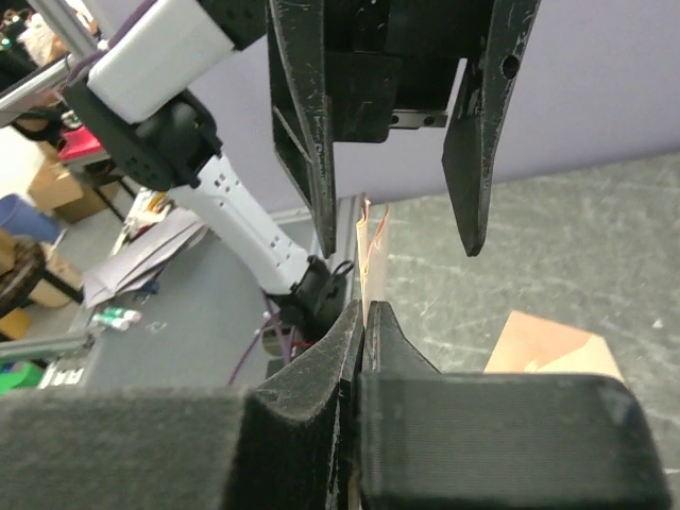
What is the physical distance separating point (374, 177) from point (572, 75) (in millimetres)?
382

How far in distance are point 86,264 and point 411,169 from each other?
2284mm

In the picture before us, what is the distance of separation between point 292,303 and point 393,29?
474mm

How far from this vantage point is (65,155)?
4.671 feet

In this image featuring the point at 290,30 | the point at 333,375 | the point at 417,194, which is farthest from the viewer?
the point at 417,194

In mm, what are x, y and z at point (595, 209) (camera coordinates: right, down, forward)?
(419, -74, 715)

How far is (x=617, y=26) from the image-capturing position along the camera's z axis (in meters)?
0.619

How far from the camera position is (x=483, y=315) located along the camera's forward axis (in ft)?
2.184

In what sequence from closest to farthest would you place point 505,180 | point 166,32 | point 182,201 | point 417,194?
point 166,32 < point 182,201 < point 505,180 < point 417,194

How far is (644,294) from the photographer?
1.956ft

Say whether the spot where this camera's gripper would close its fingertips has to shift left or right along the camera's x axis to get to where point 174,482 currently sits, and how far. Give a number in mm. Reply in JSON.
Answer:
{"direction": "left", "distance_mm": 21}

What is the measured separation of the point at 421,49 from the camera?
206 mm

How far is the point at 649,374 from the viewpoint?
53.0 centimetres

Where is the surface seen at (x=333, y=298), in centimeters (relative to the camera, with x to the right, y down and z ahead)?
(-0.9, 6.6, 71.0)

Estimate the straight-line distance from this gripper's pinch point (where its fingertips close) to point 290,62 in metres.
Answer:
0.101

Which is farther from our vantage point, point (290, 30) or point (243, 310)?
point (243, 310)

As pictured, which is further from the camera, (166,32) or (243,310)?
(243,310)

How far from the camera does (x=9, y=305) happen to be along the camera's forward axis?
1.426 meters

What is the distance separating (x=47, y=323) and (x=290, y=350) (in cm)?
209.1

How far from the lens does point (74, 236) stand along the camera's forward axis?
9.253ft

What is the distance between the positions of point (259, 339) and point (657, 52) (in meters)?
0.764

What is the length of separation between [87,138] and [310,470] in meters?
1.560

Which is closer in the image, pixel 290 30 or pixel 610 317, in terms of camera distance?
pixel 290 30

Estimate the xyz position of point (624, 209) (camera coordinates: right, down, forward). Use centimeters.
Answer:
(45.7, -7.3, 69.5)

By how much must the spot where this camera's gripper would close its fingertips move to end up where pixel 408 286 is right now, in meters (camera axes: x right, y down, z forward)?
(0.103, 0.033, 0.599)

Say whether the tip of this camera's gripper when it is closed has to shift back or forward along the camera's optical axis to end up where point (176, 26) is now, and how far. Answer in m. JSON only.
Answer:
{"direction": "forward", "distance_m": 0.192}

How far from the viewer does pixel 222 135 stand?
0.845m
